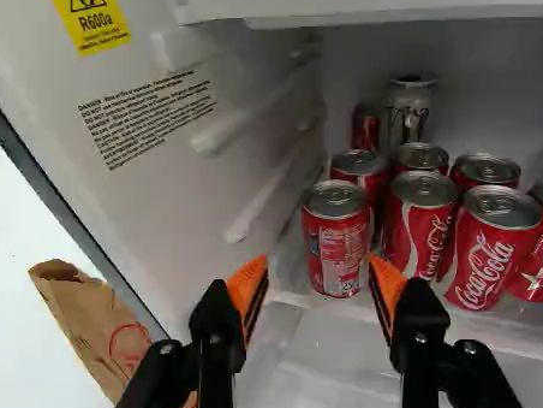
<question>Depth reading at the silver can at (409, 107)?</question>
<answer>around 296 millimeters</answer>
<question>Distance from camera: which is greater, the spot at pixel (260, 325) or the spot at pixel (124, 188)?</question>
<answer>the spot at pixel (260, 325)</answer>
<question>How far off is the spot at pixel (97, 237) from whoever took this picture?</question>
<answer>around 159 millimeters</answer>
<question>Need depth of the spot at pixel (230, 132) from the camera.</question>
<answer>around 225 millimeters</answer>
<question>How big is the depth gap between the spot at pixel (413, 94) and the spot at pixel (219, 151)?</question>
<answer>around 70 millimeters</answer>
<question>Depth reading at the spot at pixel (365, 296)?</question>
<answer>around 253 millimeters</answer>
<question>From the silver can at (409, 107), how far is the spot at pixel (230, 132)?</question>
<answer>around 199 millimeters</answer>
